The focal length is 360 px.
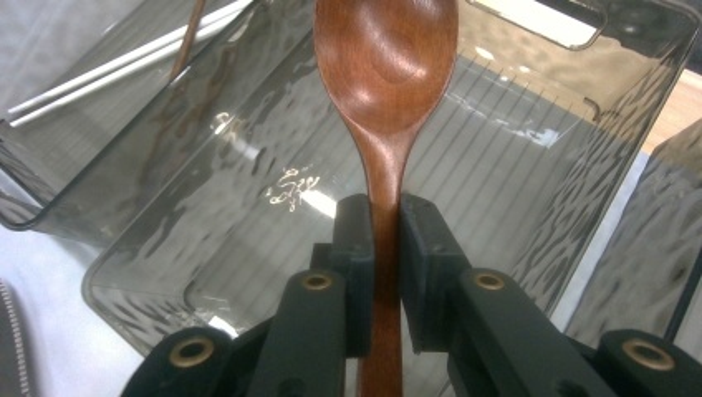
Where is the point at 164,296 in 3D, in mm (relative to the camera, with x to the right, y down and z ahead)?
(-100, 53, 193)

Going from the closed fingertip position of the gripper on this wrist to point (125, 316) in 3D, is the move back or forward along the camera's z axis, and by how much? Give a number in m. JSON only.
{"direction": "forward", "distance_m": 0.029}

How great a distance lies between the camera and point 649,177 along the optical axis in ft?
0.689

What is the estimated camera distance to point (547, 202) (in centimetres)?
21.7

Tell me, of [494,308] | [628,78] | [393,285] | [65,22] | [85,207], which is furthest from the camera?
[65,22]

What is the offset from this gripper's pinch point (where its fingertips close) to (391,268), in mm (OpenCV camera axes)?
(1, 11, -23)

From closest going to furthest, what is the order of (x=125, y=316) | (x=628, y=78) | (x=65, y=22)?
(x=125, y=316), (x=628, y=78), (x=65, y=22)

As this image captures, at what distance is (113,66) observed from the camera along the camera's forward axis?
0.261 meters

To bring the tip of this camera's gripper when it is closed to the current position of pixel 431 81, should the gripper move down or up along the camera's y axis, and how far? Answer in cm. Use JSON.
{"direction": "up", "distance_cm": 3.3}

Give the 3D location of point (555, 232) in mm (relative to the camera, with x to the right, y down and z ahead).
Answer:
(100, 16, 175)

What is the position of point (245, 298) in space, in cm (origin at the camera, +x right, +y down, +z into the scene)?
(-6.1, 5.8, 20.9)

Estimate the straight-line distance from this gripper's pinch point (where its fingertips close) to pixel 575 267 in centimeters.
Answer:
8.2

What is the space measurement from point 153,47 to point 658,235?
0.331 m

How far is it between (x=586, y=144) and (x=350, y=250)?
21.6cm

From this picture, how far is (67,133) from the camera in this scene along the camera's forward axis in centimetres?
24.9

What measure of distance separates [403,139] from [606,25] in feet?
0.606

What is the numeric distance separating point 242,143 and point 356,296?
0.130m

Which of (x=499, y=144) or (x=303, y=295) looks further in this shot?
(x=499, y=144)

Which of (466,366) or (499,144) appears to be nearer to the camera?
(466,366)

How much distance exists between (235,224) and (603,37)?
0.237 m

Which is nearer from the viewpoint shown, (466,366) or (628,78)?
(466,366)

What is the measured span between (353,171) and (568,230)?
0.123m

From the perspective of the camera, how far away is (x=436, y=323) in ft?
0.239

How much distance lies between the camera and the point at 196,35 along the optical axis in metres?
0.262

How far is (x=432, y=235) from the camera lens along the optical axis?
79 millimetres

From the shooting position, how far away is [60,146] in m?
0.246

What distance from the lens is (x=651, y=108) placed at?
158 millimetres
